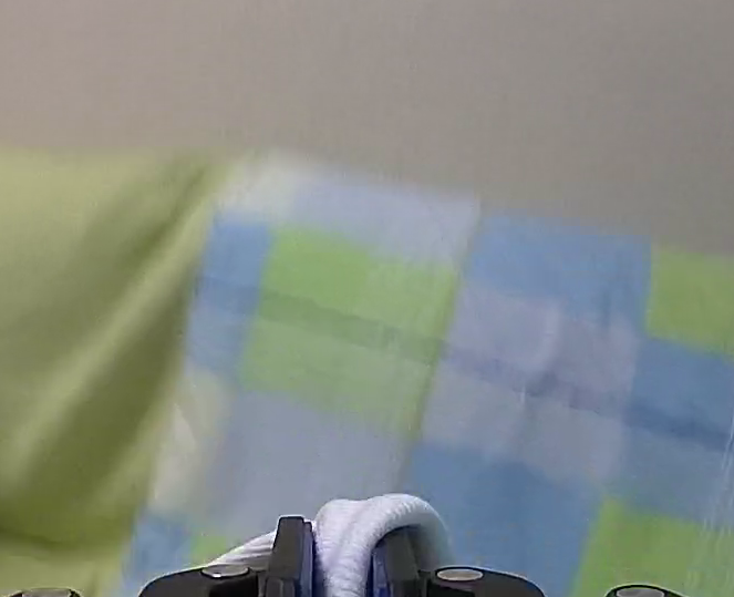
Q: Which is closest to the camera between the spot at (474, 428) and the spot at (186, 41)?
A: The spot at (474, 428)
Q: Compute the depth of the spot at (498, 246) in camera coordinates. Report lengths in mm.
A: 813mm
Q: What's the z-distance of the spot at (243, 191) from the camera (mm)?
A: 890mm
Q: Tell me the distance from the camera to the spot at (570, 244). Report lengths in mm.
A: 808mm
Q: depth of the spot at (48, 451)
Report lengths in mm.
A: 906mm
